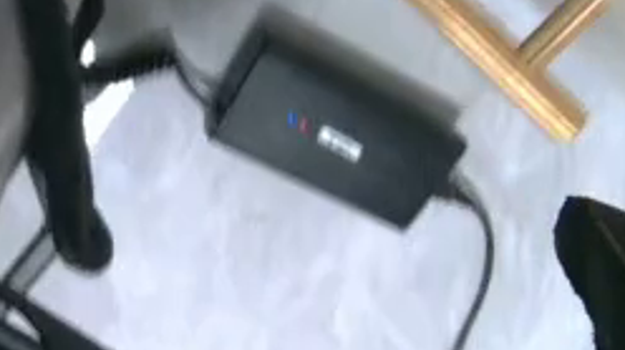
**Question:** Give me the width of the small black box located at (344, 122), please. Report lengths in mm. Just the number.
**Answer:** 116

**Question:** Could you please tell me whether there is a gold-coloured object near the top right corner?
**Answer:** Yes, there is a gold-coloured object near the top right corner.

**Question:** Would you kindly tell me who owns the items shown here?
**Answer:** I'm sorry, but I can't tell who owns them from the photo.

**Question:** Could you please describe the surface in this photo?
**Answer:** It is a pale, greyish-white surface with a slightly mottled look.

